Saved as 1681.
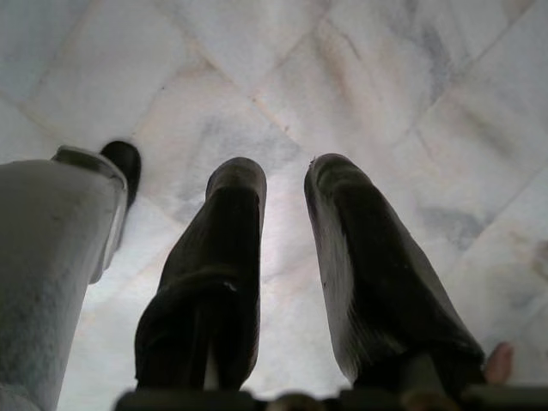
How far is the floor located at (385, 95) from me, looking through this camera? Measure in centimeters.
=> Close to 68.7 cm.
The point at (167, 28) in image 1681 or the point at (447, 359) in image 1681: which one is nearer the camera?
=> That would be the point at (447, 359) in image 1681.
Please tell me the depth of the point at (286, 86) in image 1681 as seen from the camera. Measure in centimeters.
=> I'd estimate 63.7 cm.
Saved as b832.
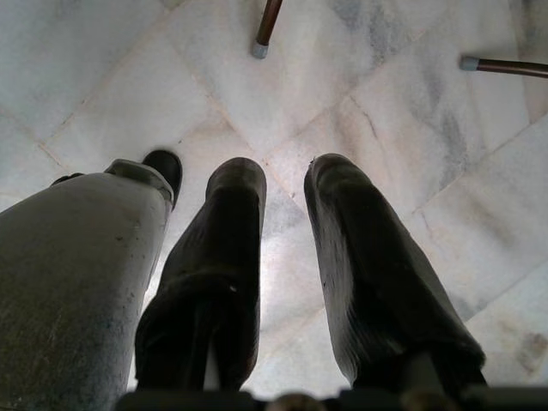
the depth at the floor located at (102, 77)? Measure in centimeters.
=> The depth is 56.6 cm.
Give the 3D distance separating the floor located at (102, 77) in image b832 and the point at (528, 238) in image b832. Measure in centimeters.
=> Somewhere around 95.0 cm.
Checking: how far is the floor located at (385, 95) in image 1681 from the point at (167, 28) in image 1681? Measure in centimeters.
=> I get 42.0 cm.
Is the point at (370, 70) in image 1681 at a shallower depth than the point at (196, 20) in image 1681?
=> No
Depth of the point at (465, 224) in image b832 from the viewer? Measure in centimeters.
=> Maybe 76.1 cm.
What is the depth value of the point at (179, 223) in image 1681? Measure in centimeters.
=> Looks like 64.1 cm.
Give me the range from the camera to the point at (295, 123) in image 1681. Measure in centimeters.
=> It's roughly 64.9 cm from the lens.
